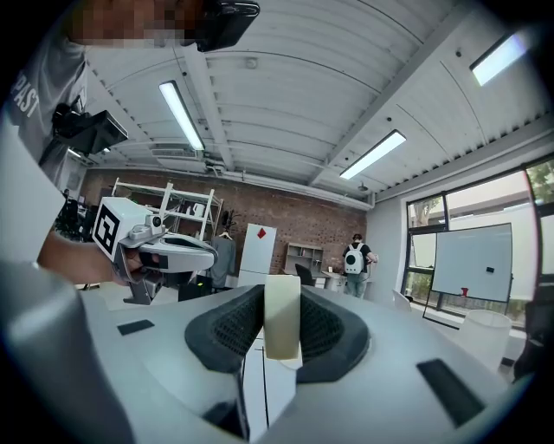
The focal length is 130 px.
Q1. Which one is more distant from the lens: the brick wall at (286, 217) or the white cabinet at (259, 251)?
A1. brick wall

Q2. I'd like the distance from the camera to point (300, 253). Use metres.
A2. 2.9

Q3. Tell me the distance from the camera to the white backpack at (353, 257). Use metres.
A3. 2.2

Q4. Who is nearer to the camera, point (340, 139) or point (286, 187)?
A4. point (340, 139)

